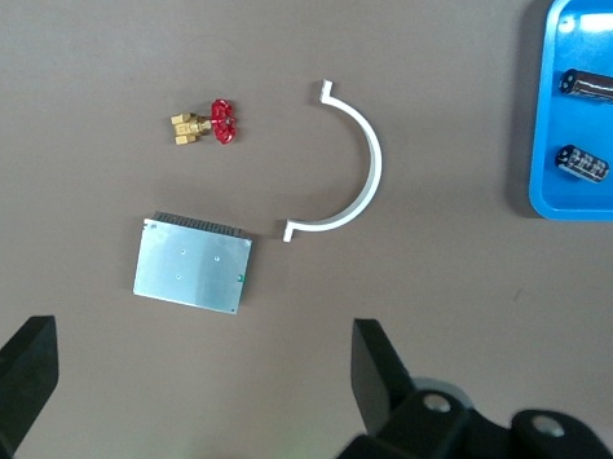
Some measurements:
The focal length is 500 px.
**If the hand keeps moving straight where it points, how far until the fingertips are level with the red valve wheel?
Options: 16.1 in | 24.1 in**
16.1 in

**What's the end-effector-frame vertical offset between the gripper's line and the red valve wheel?
Options: 2.7 in up | 2.7 in down**
2.7 in up

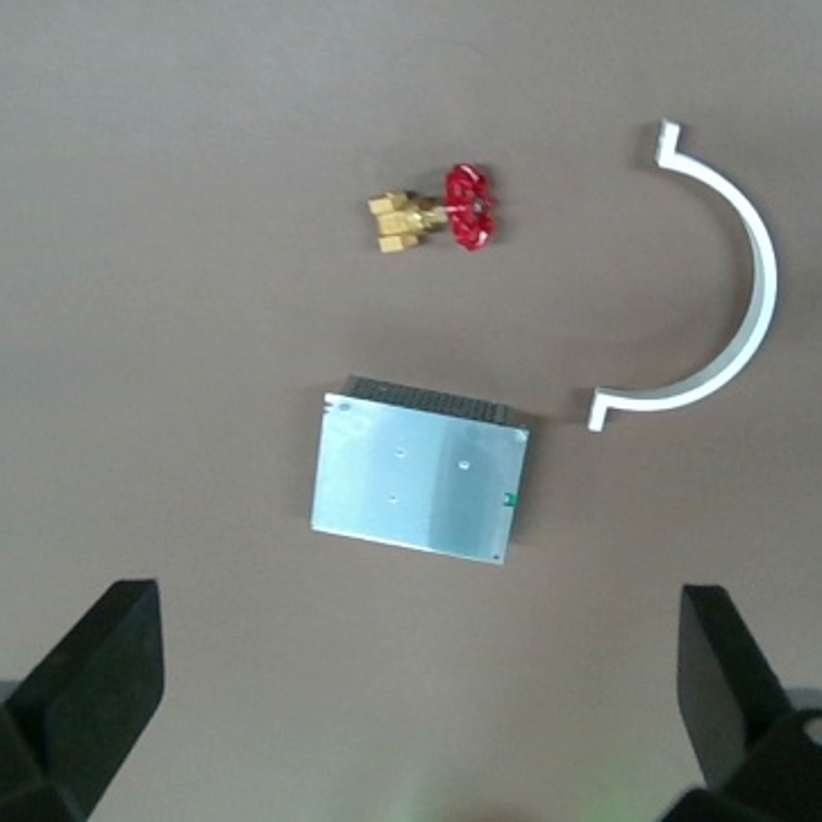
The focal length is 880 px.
**If the hand keeps moving straight where it points, how far until the fingertips are level with the red valve wheel?
Options: 29.4 in | 14.1 in**
14.1 in

**What's the end-effector-frame vertical offset between the gripper's line and the red valve wheel?
Options: 3.8 in up | 3.8 in down**
3.8 in up

